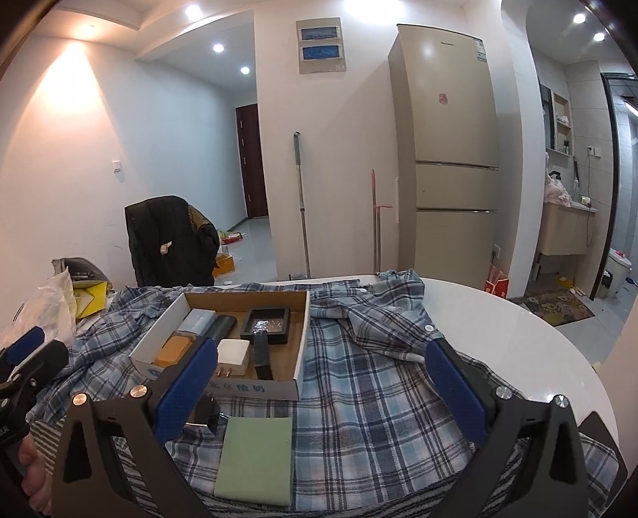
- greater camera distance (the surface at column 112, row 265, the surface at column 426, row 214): the surface at column 112, row 265
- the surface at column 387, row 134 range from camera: 4.9 feet
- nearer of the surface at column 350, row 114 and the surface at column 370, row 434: the surface at column 370, row 434
